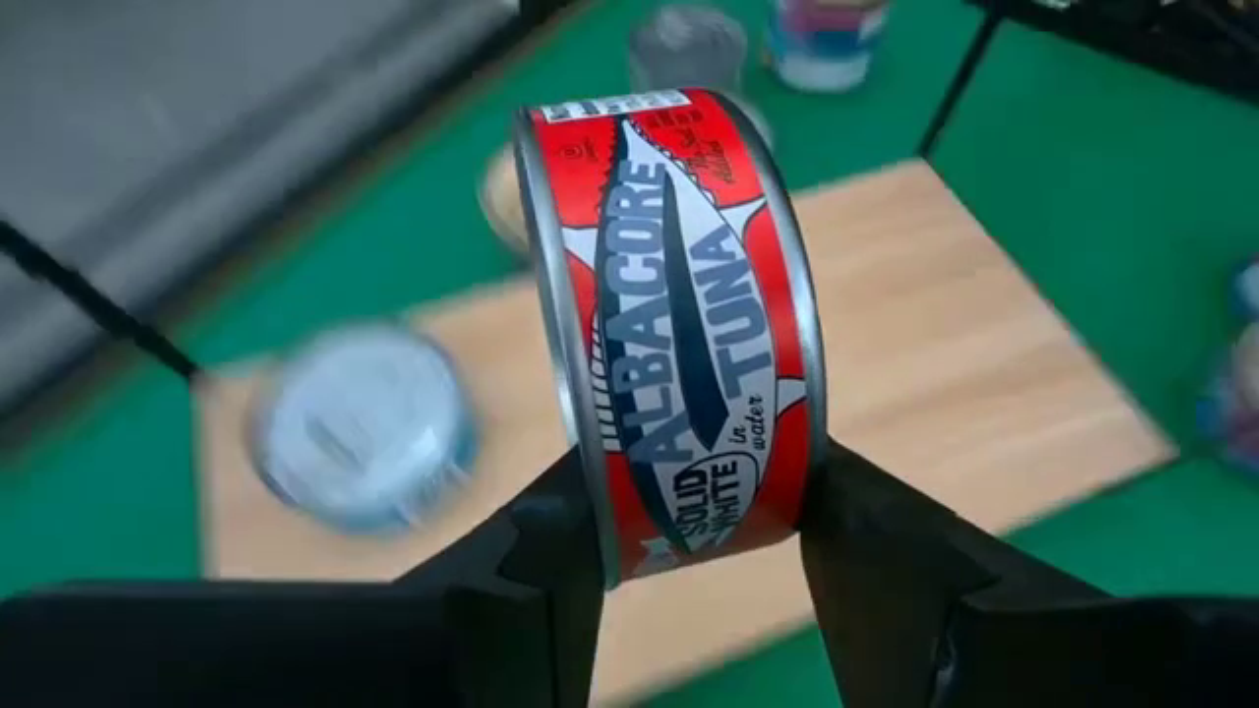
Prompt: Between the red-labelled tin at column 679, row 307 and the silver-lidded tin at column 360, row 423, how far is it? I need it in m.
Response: 0.216 m.

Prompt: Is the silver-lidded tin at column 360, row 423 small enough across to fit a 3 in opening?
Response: No.

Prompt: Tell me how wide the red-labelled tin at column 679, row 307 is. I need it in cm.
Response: 3.5 cm.

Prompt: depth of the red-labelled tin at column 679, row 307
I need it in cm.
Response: 7.9 cm.

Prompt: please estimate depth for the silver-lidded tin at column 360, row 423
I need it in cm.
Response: 25.8 cm.

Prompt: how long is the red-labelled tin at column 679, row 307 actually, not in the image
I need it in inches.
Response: 2.7 in.

